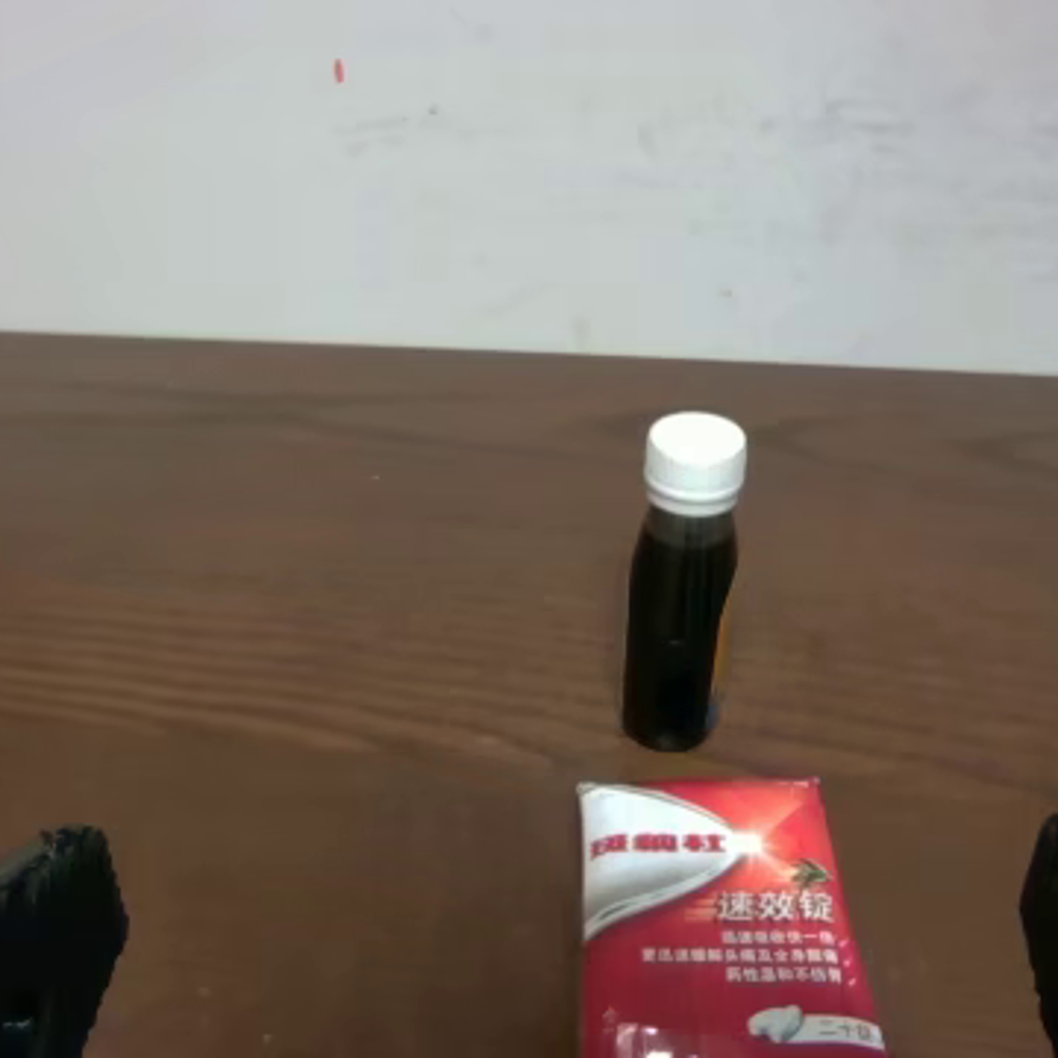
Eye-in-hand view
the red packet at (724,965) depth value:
22.3 centimetres
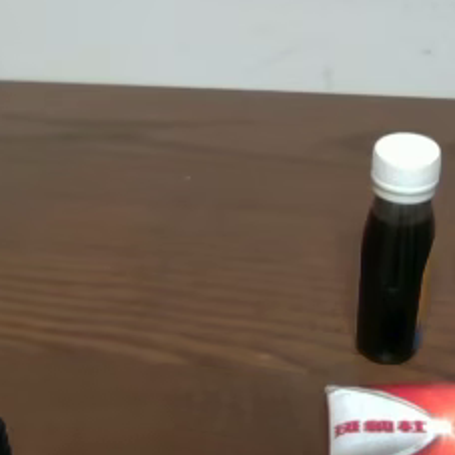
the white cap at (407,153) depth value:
28.1 centimetres
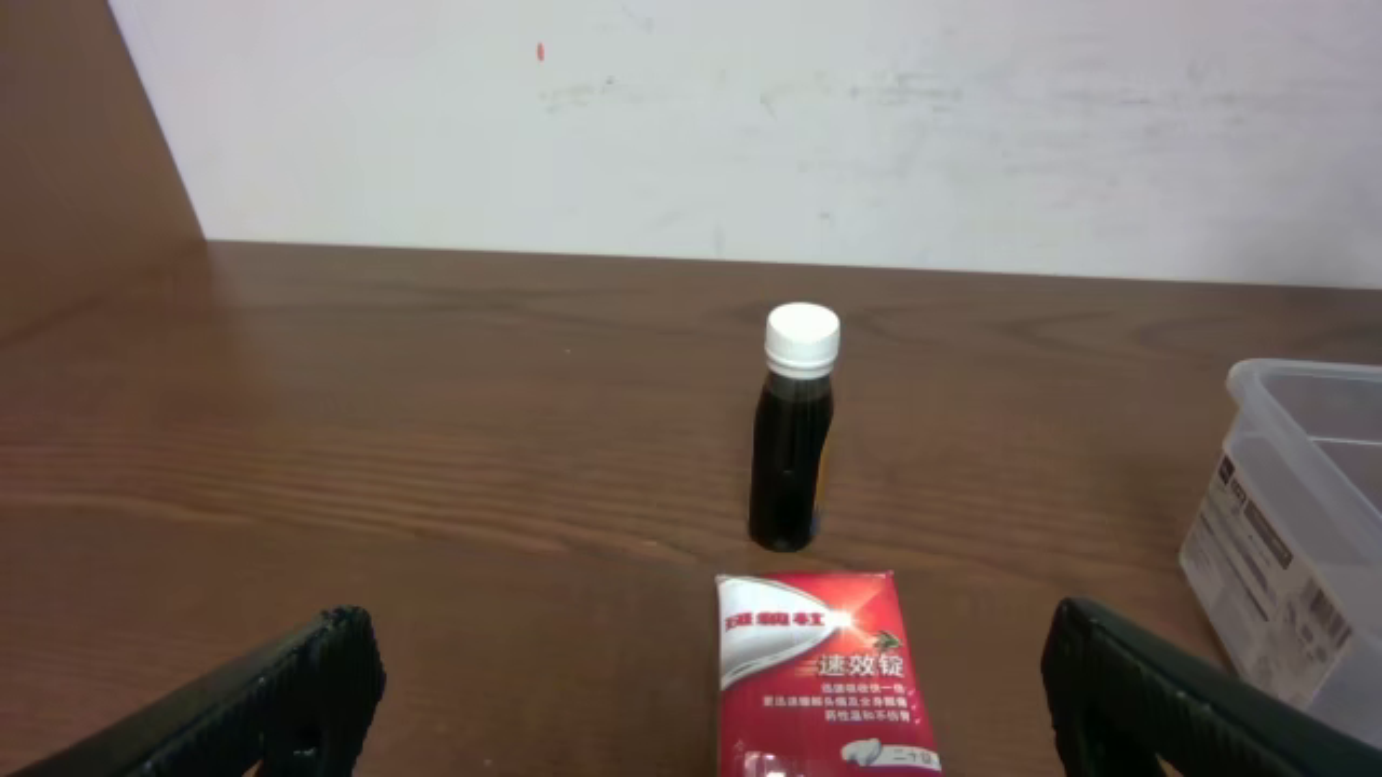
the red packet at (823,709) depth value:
22.4 centimetres
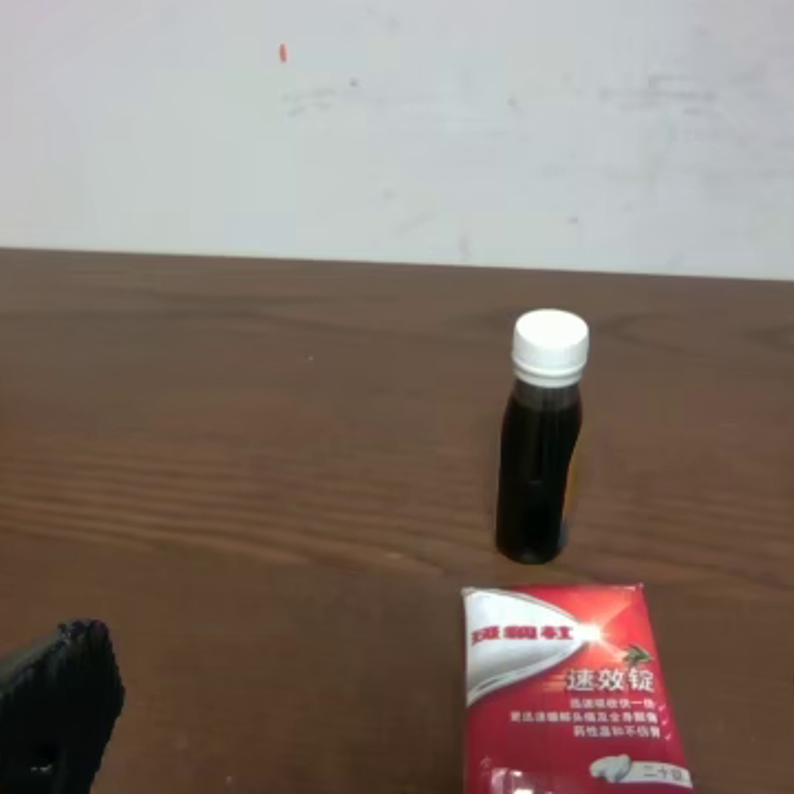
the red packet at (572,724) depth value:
22.4 centimetres
